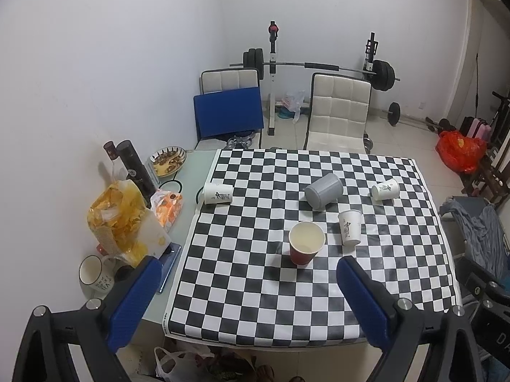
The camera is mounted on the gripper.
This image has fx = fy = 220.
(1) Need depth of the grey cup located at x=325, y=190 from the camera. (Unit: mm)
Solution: Relative to the camera, the grey cup located at x=325, y=190 sits at a depth of 644mm.
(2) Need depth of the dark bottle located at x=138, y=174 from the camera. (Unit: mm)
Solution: Relative to the camera, the dark bottle located at x=138, y=174 sits at a depth of 639mm.
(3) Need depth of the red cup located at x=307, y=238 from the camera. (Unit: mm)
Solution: Relative to the camera, the red cup located at x=307, y=238 sits at a depth of 509mm.
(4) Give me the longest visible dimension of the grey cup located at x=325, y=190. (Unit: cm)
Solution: The actual length of the grey cup located at x=325, y=190 is close to 12.6cm.
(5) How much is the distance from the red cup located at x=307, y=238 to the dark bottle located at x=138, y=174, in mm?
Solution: The straight-line distance between the red cup located at x=307, y=238 and the dark bottle located at x=138, y=174 is 529mm.
